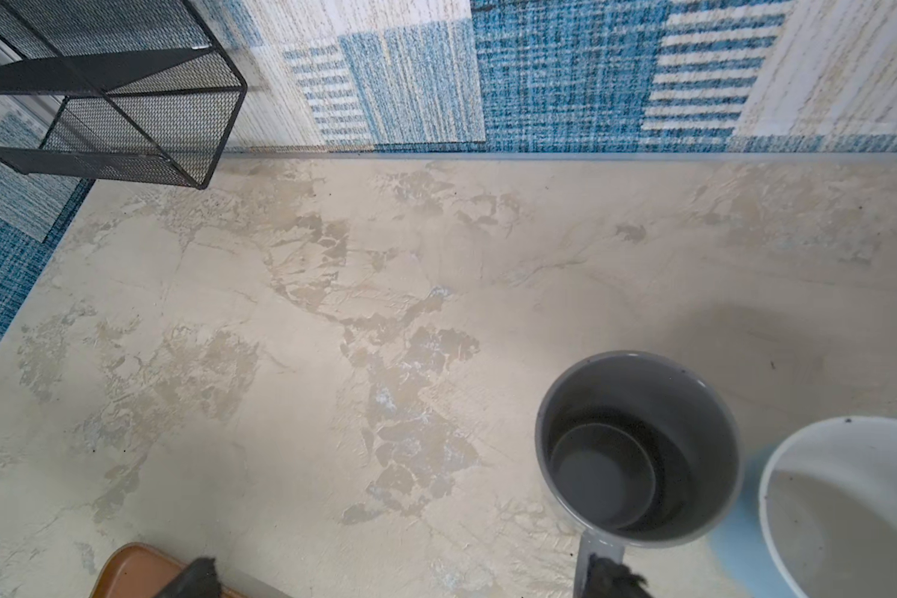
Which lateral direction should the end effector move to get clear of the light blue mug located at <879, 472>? Left
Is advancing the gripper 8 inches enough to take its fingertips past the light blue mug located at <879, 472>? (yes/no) Yes
